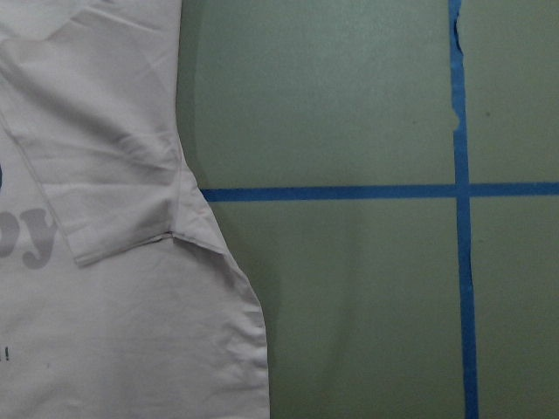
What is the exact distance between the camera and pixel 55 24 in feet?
1.01

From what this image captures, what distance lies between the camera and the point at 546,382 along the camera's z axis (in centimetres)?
28.3

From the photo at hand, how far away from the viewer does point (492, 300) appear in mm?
288

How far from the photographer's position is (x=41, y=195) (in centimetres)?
29.7

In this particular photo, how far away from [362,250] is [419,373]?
9.5 centimetres

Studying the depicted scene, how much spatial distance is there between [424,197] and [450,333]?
3.87 inches

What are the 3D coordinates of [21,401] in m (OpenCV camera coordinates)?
(-0.185, 0.138, 0.287)

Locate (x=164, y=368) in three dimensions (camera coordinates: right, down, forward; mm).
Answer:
(-83, 115, 288)

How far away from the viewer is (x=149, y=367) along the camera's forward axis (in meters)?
0.29

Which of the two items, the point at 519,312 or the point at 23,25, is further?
the point at 23,25

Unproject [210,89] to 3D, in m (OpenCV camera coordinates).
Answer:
(-0.053, -0.089, 0.304)

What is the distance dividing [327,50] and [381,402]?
0.853ft

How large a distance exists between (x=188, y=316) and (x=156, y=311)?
2.3 cm

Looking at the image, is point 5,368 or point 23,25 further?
point 23,25

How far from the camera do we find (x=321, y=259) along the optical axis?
0.29m

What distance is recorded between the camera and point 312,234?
0.966ft

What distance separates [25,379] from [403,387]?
10.60 inches

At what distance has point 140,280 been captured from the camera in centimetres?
29.2

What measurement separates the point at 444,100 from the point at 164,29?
21.6 cm

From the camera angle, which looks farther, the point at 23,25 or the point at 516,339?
the point at 23,25

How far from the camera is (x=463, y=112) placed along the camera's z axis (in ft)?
0.98
